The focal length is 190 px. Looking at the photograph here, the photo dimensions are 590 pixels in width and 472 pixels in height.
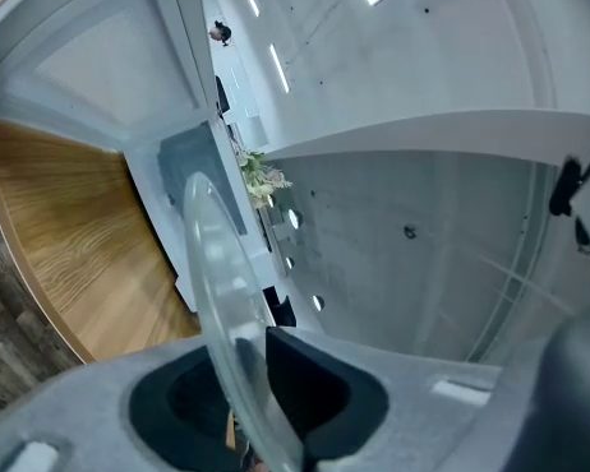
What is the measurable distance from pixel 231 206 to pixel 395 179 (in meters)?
2.72

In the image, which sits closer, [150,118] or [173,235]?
[150,118]

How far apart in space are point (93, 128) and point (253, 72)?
18.093 feet

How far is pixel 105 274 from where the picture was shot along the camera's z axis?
0.19m

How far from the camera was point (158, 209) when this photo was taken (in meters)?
0.35

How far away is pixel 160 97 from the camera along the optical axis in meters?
0.20

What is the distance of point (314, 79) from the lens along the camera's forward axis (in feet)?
10.95

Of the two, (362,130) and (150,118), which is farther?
(362,130)

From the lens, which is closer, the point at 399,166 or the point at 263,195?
the point at 263,195

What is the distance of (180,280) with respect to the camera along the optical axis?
385 mm

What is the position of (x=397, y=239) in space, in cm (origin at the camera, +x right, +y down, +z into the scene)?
(157.6, 4.7, 288.4)

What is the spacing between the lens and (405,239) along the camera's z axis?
2756 millimetres

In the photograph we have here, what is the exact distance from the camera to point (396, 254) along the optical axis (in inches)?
118.38

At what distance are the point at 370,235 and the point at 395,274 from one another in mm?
787

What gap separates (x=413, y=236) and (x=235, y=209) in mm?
2831

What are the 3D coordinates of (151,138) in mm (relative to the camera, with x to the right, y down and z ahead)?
(-283, -205, 297)

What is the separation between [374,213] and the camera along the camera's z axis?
3134 millimetres
